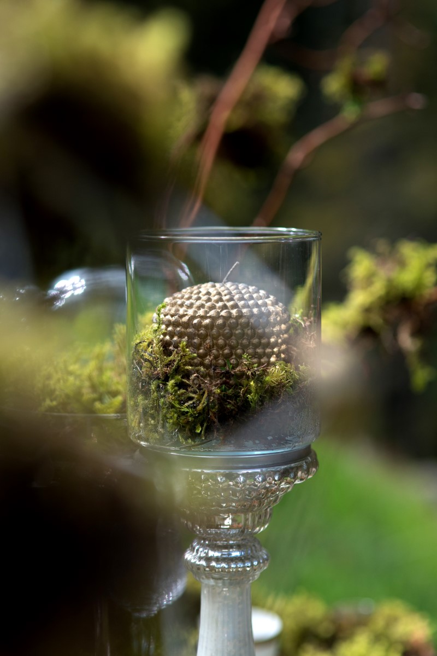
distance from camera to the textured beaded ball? Approximately 49.0 centimeters.
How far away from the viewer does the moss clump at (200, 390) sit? The camera is 48.4 centimeters from the moss clump at (200, 390).
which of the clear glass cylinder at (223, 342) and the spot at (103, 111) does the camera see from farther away My answer is the spot at (103, 111).
